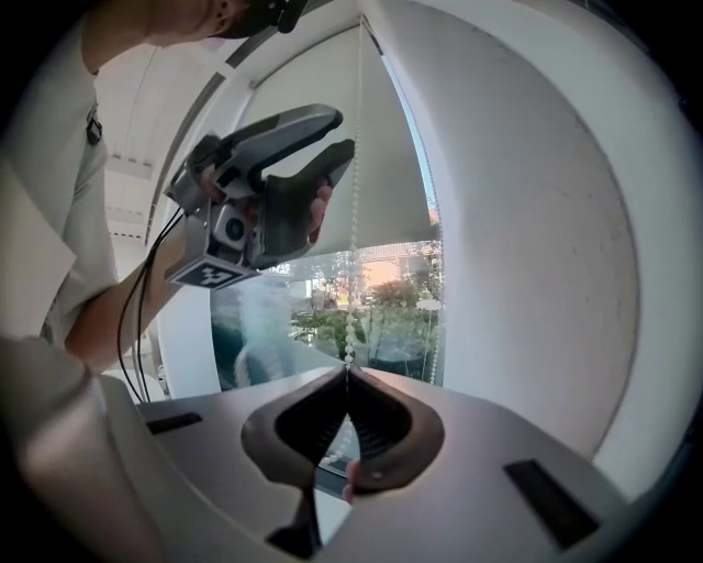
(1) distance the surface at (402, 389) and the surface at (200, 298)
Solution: approximately 75 centimetres
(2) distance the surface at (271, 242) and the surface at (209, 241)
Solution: approximately 5 centimetres
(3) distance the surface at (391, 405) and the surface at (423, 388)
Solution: approximately 2 centimetres
